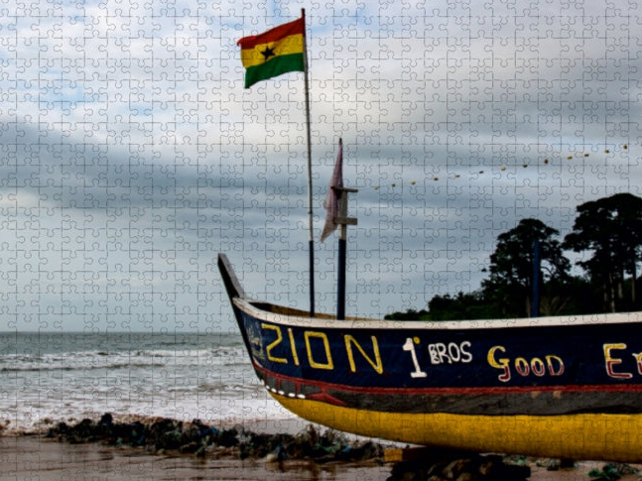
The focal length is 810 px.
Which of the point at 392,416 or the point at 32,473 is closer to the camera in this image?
the point at 392,416

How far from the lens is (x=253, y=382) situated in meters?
29.3

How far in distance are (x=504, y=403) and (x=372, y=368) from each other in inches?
63.7

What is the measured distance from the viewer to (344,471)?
1306cm

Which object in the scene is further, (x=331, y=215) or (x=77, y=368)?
(x=77, y=368)

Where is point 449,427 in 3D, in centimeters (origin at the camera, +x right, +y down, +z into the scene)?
(145, 212, 912)

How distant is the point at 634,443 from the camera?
8.09 meters

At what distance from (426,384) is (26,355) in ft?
127

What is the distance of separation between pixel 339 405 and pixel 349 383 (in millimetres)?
344

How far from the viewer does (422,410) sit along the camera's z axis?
9.26 m

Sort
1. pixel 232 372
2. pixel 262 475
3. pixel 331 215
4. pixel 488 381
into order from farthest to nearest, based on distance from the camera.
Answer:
1. pixel 232 372
2. pixel 262 475
3. pixel 331 215
4. pixel 488 381

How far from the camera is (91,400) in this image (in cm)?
2460

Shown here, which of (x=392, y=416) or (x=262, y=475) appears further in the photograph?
(x=262, y=475)

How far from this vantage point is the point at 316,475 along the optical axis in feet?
41.8

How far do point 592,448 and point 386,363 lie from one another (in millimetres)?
2443

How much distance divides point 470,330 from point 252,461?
6.83 metres

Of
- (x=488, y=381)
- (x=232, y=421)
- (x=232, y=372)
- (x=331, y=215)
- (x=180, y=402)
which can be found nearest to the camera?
(x=488, y=381)

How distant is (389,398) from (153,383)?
21.8 m

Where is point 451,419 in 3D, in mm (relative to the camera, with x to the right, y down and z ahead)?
(1475, 2011, 9067)

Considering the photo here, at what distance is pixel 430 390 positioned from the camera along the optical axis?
9.18 meters

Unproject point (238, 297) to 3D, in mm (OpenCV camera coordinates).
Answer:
(-1210, 832, 11922)

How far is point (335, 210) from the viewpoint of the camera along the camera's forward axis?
10.4 meters

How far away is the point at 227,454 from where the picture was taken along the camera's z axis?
15046 mm
